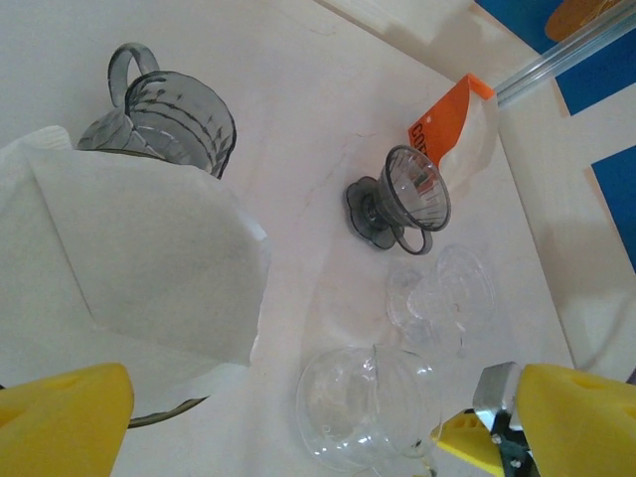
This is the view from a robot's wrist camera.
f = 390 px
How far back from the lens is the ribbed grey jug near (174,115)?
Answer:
Maybe 310 millimetres.
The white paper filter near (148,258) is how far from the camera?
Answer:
The white paper filter near (148,258) sits about 178 millimetres away.
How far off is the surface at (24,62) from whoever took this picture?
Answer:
I'd say 305 millimetres.
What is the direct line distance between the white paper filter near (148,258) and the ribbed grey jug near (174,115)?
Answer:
Roughly 174 millimetres.
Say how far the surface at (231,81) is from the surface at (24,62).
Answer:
Roughly 187 millimetres in a straight line.
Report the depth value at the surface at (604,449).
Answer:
Maybe 66 millimetres.
